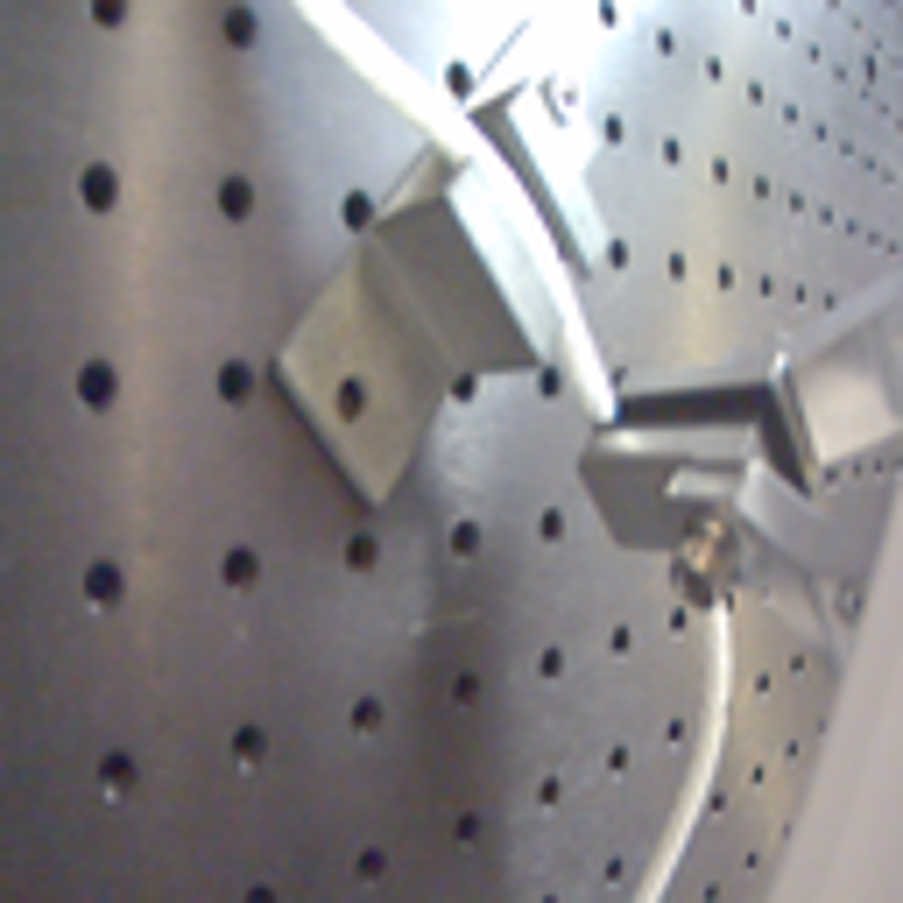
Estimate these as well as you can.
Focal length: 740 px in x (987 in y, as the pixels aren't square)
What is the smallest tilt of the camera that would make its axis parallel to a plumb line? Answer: 36 deg
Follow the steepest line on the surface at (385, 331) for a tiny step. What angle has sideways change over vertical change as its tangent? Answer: 89 deg
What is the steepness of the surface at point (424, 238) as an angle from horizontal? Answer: 90 deg
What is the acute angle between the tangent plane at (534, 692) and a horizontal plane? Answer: 0 deg
